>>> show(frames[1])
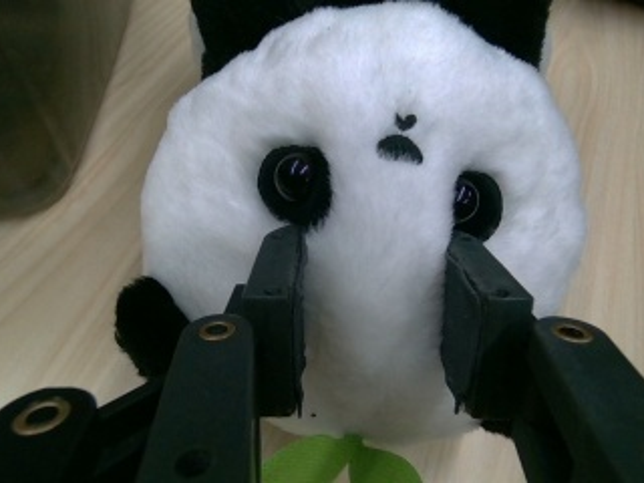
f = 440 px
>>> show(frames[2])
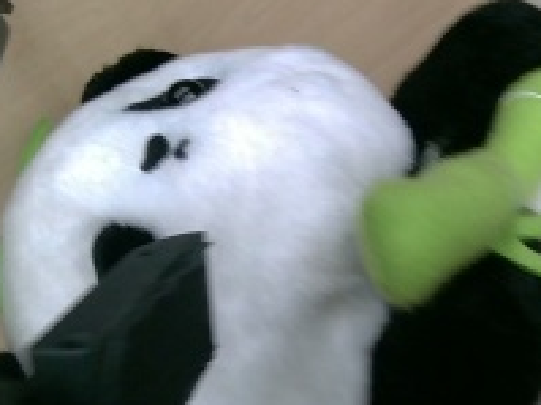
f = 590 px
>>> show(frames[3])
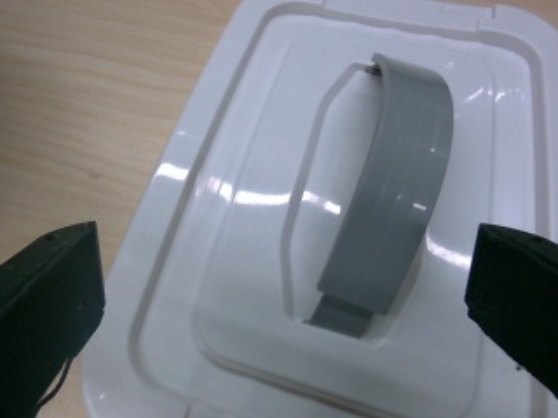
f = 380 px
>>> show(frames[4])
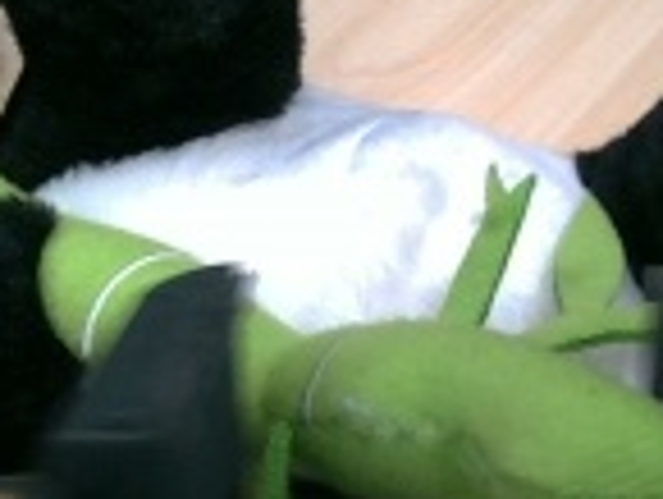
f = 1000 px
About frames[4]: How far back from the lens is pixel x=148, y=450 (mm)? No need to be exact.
69
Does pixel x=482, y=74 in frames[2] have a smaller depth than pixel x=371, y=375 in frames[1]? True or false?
false
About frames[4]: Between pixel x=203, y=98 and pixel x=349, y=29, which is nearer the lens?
pixel x=203, y=98
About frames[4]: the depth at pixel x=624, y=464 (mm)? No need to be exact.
77
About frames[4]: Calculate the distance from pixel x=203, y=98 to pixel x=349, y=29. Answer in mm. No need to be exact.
182
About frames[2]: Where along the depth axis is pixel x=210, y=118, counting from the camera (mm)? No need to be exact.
136
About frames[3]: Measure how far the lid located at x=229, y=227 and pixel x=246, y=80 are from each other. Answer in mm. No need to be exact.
82
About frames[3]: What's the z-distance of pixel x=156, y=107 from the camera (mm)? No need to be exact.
188
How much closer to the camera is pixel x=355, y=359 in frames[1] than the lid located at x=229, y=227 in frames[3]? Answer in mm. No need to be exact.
63
